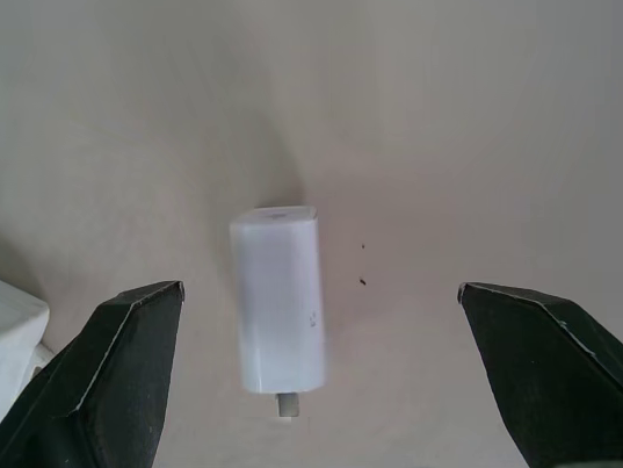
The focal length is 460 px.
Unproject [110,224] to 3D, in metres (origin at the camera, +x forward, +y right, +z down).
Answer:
(0.149, -0.067, -0.003)

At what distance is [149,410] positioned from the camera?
7.8cm

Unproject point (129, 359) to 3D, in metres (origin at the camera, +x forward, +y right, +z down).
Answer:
(0.069, -0.028, 0.020)

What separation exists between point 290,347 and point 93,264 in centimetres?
7.7

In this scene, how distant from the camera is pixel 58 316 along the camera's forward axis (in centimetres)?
15.5

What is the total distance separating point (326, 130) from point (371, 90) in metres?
0.018

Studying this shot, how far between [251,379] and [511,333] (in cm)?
7.2

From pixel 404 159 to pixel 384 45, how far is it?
0.112 ft

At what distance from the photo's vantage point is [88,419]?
0.188ft

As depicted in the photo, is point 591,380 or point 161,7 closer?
point 591,380

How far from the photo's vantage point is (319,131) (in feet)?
0.468

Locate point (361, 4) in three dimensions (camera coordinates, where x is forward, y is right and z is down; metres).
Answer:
(0.137, 0.015, -0.067)

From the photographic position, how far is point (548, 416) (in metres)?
0.076

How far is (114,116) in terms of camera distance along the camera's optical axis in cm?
14.2

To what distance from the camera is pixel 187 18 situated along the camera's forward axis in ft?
0.447

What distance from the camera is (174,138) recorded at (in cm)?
14.3

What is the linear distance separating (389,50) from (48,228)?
0.124 metres

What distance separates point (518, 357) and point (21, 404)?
0.081 metres

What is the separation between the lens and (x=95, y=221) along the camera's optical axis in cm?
14.9

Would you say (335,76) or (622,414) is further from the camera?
(335,76)
